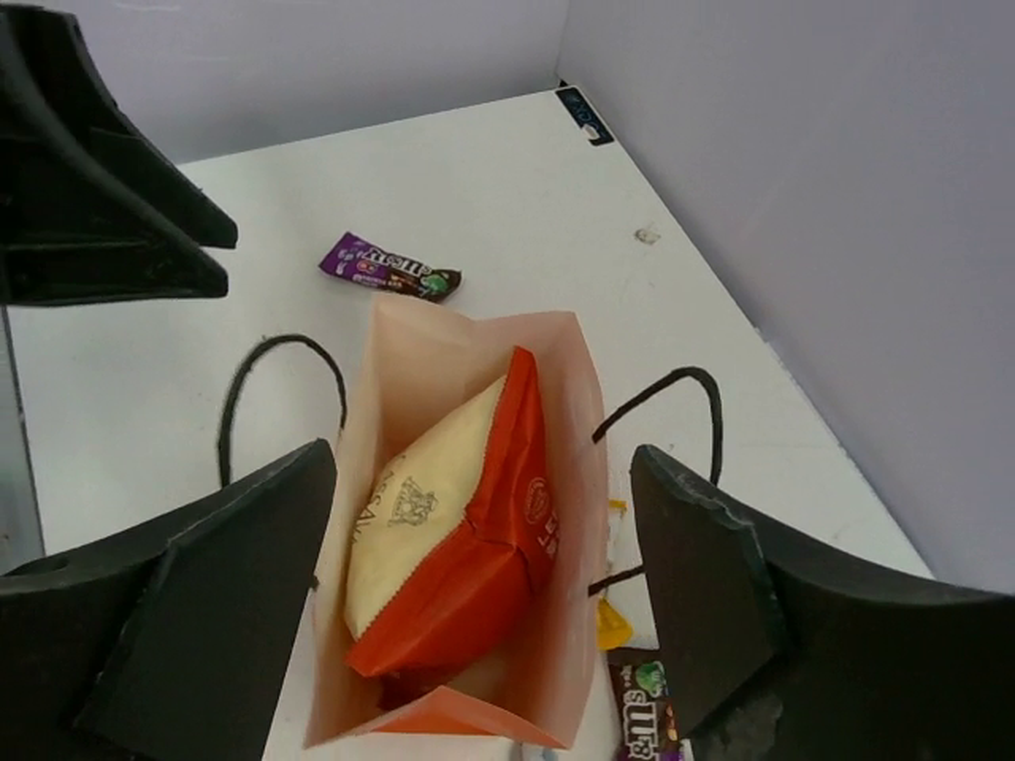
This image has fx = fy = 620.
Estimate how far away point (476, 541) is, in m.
0.305
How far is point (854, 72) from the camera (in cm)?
50.7
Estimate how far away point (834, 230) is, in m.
0.572
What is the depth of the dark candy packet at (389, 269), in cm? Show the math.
True size ≈ 13.5 cm
Endpoints: (331, 250), (453, 291)
Size in pixels = √((453 − 331)² + (291 − 250)²) = 129 px
Distance from the camera = focal length × true size / size in pixels = 620 × 13.5 / 129 = 64.9 cm
